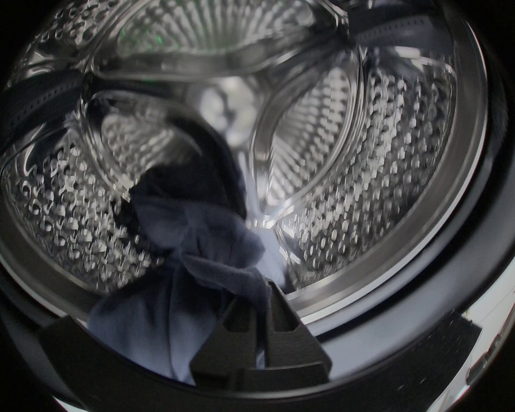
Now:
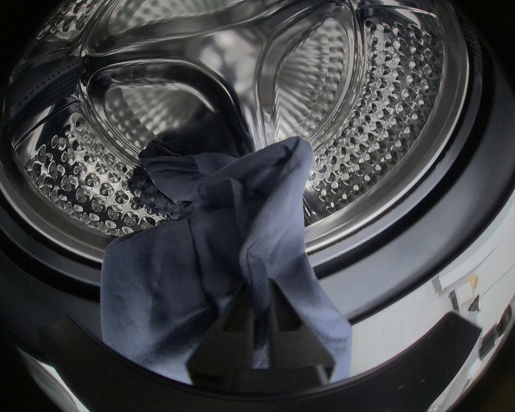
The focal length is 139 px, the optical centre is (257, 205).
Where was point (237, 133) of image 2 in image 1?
[228, 184]
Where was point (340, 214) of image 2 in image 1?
[320, 286]
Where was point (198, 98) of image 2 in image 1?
[192, 145]
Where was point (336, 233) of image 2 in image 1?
[313, 308]
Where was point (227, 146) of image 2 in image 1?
[218, 193]
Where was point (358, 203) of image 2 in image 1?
[340, 277]
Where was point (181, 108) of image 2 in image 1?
[176, 150]
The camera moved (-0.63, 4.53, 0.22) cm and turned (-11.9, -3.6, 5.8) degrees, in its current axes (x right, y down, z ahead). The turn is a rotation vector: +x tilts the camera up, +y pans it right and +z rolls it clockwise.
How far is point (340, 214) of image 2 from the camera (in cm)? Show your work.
In image 1: (320, 286)
Lens distortion: too large to triangulate
Estimated depth ≈ 14.6 cm
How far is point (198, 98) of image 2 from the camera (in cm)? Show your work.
In image 1: (192, 145)
Lens distortion: too large to triangulate
Estimated depth ≈ 17.4 cm
